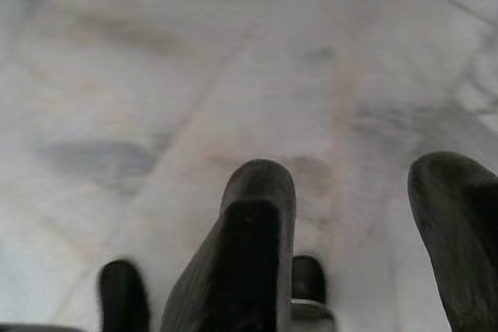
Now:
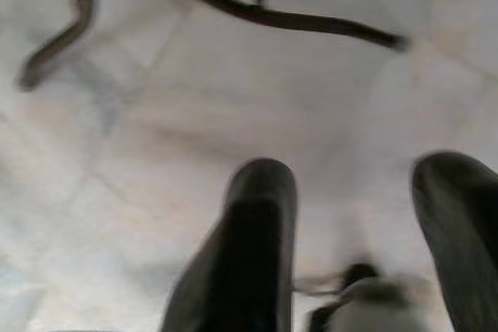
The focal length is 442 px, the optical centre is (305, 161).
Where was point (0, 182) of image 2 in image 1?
out of view
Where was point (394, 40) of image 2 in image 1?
out of view
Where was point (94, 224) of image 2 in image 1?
[12, 103]
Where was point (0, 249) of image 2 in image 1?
out of view
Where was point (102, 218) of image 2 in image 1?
[20, 98]
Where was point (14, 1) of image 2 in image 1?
out of view
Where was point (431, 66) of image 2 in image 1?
out of view
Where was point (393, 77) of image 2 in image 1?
out of view
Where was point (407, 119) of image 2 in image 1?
[318, 11]
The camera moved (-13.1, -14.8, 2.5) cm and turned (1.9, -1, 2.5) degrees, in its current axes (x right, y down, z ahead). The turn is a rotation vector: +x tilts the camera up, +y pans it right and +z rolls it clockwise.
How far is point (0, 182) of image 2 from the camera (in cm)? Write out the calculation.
Same point in image 1: out of view, so can't triangulate
Estimated depth ≈ 72.3 cm
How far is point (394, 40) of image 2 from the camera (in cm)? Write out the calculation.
Same point in image 1: out of view, so can't triangulate
Estimated depth ≈ 66.6 cm
